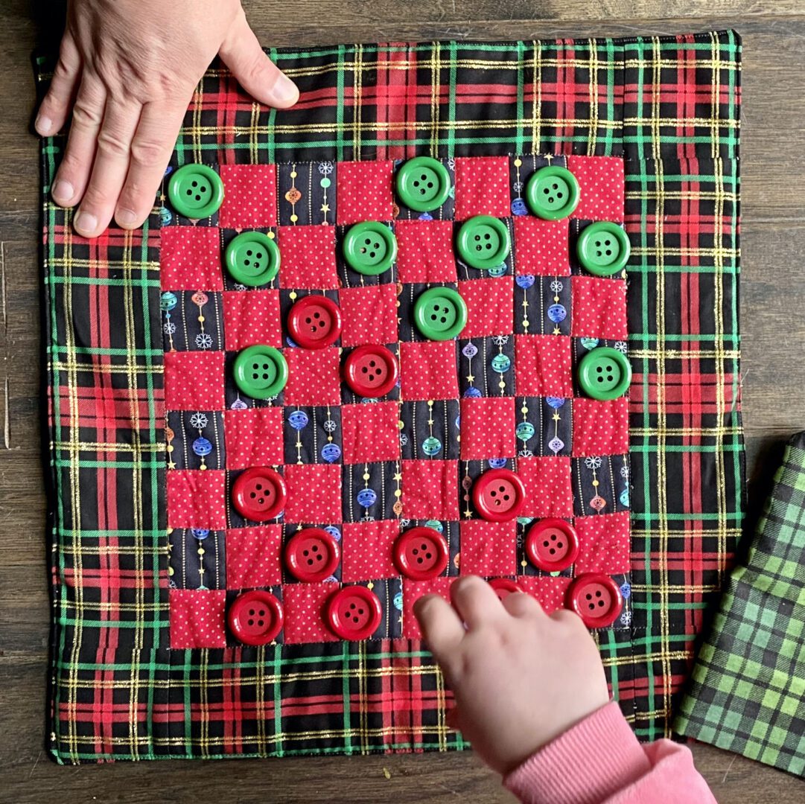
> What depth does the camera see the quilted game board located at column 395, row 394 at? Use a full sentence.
The quilted game board located at column 395, row 394 appears at a camera distance of 0.78 m.
